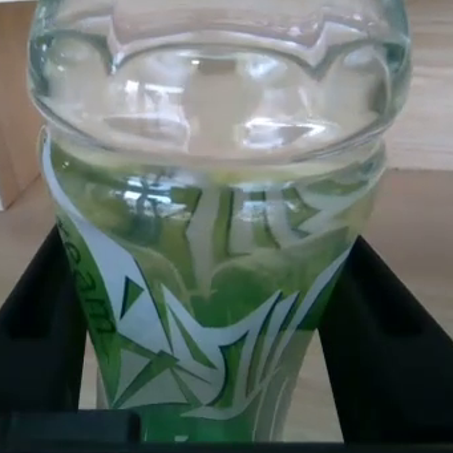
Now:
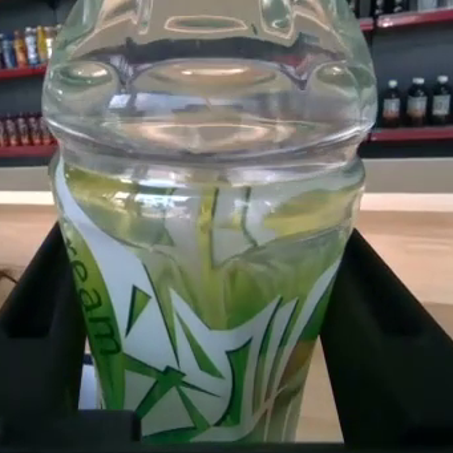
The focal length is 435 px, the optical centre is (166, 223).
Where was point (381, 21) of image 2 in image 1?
out of view
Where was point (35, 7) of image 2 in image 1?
out of view
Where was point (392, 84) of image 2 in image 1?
out of view
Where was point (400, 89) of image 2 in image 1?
out of view
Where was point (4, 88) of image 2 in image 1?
out of view
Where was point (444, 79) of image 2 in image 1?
out of view
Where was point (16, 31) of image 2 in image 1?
out of view
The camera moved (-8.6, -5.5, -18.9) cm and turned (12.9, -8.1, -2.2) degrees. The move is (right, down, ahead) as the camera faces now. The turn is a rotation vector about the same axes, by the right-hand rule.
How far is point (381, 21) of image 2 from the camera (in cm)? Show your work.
In image 1: out of view, so can't triangulate
Depth ≈ 156.7 cm
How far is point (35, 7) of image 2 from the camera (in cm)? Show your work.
In image 1: out of view, so can't triangulate
Depth ≈ 205.0 cm
